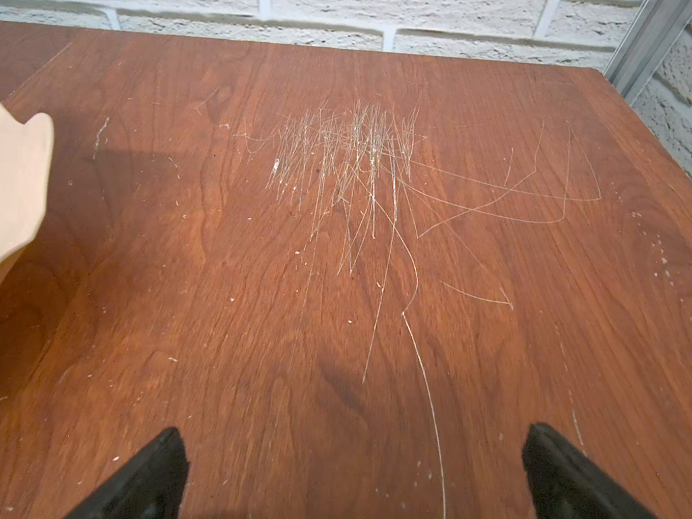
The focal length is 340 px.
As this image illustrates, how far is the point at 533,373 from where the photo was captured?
18.3cm

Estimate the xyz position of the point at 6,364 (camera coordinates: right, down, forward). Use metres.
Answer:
(-0.166, 0.048, 0.173)

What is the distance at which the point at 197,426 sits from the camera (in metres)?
0.162

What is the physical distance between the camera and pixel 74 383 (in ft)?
0.557

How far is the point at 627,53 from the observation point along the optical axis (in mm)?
376

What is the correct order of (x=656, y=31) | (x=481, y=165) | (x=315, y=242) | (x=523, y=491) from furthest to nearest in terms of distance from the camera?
1. (x=656, y=31)
2. (x=481, y=165)
3. (x=315, y=242)
4. (x=523, y=491)

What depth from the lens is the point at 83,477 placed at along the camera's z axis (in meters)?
0.149

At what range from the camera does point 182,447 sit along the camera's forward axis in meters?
0.097

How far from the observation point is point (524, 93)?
0.349 m

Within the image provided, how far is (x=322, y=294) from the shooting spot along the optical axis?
0.669ft

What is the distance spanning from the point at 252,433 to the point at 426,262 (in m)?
0.133

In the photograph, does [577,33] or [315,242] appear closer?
[315,242]

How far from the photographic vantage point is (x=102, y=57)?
1.149 feet

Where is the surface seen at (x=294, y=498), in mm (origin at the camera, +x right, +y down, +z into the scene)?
(-22, 94, 148)

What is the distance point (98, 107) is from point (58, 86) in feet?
0.184

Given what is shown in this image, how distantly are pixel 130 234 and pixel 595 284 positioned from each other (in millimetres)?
300

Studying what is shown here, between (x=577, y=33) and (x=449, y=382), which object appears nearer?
(x=449, y=382)

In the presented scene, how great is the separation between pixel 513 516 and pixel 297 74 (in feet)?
1.202

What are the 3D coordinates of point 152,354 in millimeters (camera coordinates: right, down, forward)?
(-98, 45, 179)

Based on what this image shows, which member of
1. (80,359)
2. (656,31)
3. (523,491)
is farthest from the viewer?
(656,31)

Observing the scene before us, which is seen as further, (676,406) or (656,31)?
(656,31)

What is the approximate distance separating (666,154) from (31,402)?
0.482m

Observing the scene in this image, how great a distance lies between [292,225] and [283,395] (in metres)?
0.104
